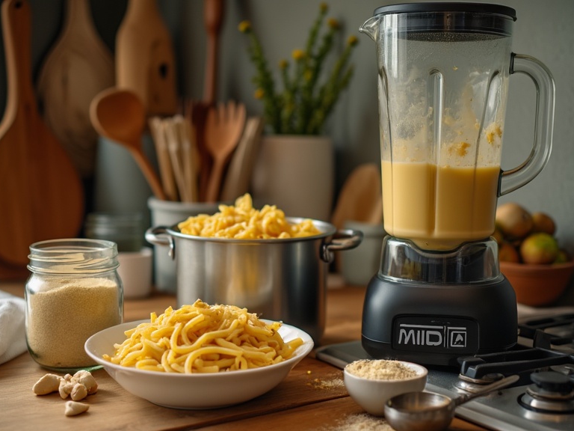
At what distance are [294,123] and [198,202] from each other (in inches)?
12.5

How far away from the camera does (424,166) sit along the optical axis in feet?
2.98

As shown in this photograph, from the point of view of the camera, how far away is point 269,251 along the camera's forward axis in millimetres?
1031

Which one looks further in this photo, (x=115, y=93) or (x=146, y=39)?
(x=146, y=39)

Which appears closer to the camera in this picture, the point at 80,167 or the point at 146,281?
the point at 146,281

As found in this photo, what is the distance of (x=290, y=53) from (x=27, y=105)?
616 millimetres

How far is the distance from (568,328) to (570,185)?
0.90ft

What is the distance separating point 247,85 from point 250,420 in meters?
1.25

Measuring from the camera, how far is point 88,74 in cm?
185

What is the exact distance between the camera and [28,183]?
168 cm

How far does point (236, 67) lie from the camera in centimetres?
194

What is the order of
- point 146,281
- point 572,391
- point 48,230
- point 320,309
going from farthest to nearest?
1. point 48,230
2. point 146,281
3. point 320,309
4. point 572,391

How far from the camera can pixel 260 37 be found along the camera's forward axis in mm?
1866

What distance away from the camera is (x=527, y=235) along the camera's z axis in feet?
3.95

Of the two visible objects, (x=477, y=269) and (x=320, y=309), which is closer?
(x=477, y=269)

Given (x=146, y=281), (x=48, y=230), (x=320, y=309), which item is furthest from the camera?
(x=48, y=230)

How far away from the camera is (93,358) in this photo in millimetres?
817

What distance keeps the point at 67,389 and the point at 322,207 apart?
2.78 ft

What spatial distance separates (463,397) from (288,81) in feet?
3.44

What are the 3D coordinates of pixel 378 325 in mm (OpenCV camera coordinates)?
(113, 135, 914)

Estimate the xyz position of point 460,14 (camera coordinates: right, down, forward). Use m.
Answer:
(0.20, -0.24, 0.87)

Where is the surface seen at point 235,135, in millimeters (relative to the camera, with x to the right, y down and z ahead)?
(-107, -168, 1555)

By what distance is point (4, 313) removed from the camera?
104 cm
